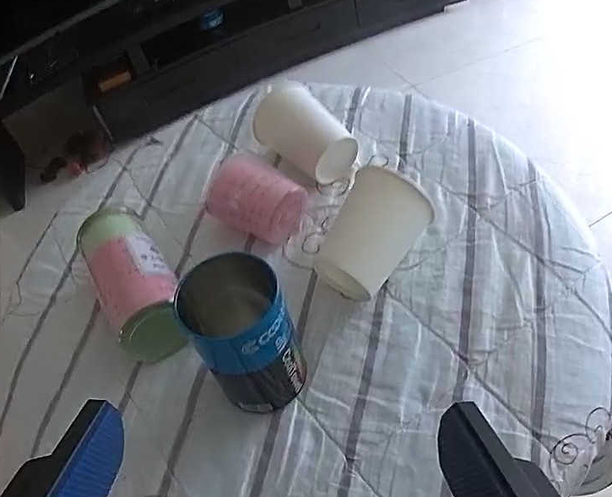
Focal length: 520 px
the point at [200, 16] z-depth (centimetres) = 179
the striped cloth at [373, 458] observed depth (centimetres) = 33
